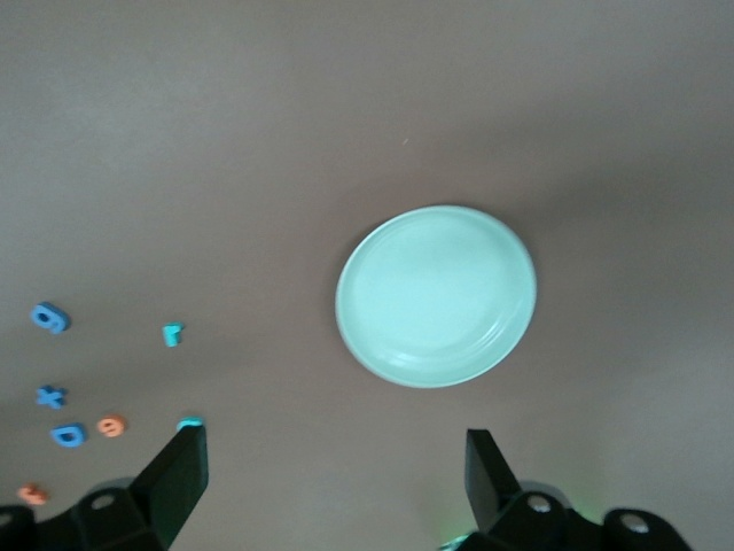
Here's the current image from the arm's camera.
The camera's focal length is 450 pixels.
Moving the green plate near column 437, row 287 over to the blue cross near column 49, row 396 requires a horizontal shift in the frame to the left.
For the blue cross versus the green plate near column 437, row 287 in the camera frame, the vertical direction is down.
